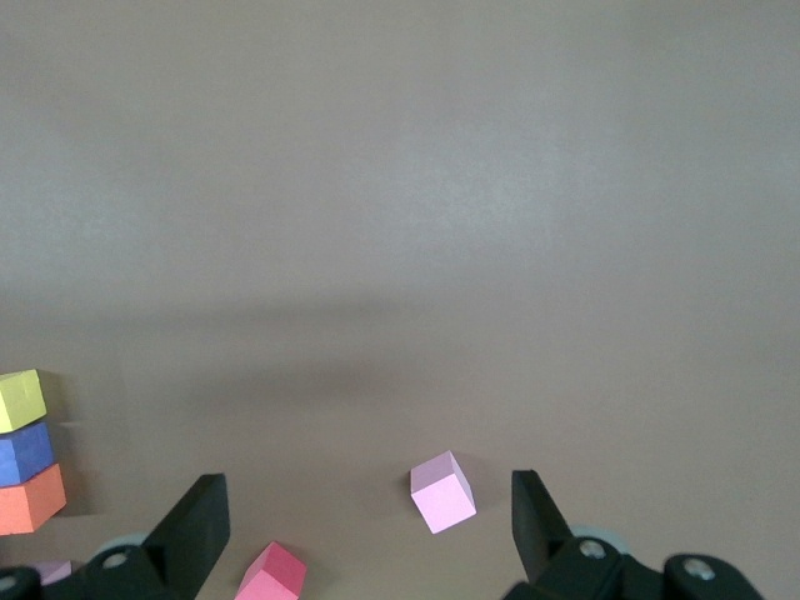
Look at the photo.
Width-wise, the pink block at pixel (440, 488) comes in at 0.069m.
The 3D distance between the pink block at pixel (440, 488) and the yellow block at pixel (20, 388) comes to 0.532m.
